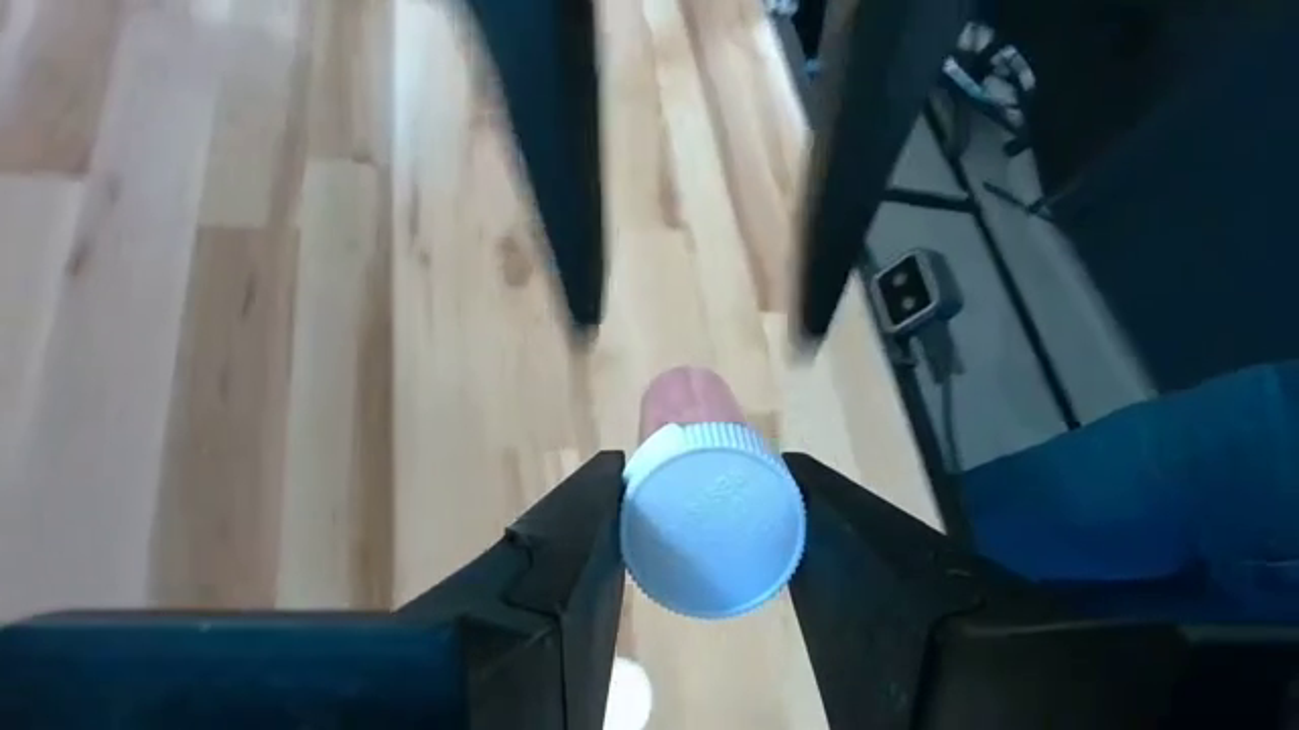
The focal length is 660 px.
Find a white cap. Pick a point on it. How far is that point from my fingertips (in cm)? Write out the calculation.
Where the fingertips would meet: at (714, 485), depth ≈ 11.0 cm
White cap: at (715, 518), depth ≈ 8.8 cm
Forward = object depth - fingertip depth = 8.8 - 11.0 = -2.2 cm
Right of the fingertips ≈ -0.2 cm
Down from the fingertips ≈ 0.1 cm
Total distance = sqrt(forward^2 + right^2 + down^2) = sqrt((-2.2)^2 + (-0.2)^2 + 0.1^2) = 2.2 cm
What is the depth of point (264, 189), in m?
0.329
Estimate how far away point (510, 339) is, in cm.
34.6
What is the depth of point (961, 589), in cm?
6.3
